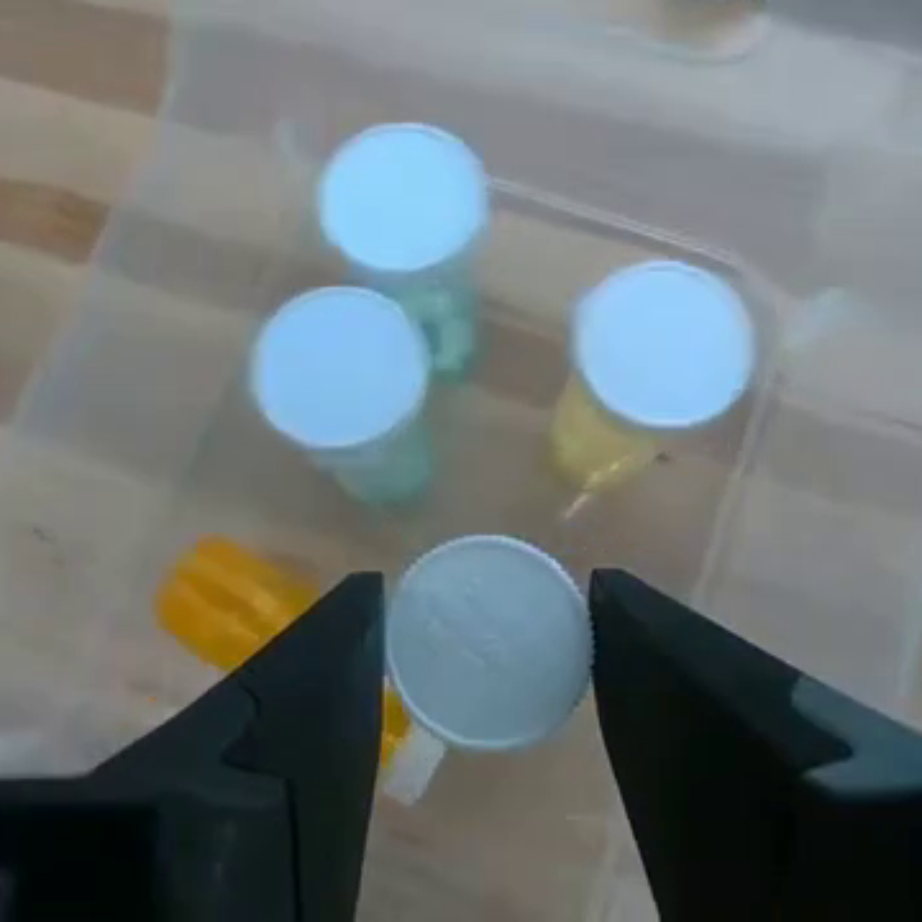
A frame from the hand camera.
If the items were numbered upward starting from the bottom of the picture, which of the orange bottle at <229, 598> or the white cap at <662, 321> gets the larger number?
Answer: The white cap.
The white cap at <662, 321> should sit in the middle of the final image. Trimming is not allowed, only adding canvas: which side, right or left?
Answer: Right.
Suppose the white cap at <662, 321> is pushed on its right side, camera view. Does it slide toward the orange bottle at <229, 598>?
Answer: Yes.
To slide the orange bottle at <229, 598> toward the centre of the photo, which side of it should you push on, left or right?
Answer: Left.
